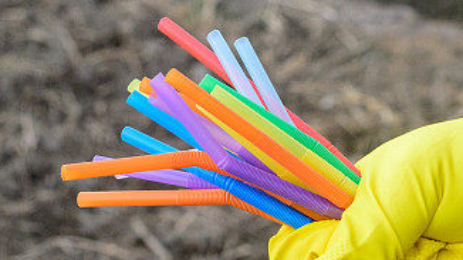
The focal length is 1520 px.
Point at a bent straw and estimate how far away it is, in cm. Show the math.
Pixel: (188, 161)
Edges: (63, 166), (310, 220)
Size in the image = √((310 − 63)² + (220 − 166)²) = 253 px
Actual size ≈ 8.7 cm
Distance from the camera = focal length × actual size / size in the image = 1520 × 8.7 / 253 = 52.3 cm
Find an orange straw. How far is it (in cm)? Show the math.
Pixel: (168, 199)
Edges: (78, 196), (279, 220)
Size in the image = √((279 − 78)² + (220 − 196)²) = 202 px
Actual size ≈ 7.1 cm
Distance from the camera = focal length × actual size / size in the image = 1520 × 7.1 / 202 = 53.4 cm
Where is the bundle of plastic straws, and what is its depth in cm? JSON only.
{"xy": [324, 188], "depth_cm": 52.2}
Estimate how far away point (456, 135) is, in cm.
51.8
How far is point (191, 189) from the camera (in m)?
0.545
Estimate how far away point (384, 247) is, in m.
0.502
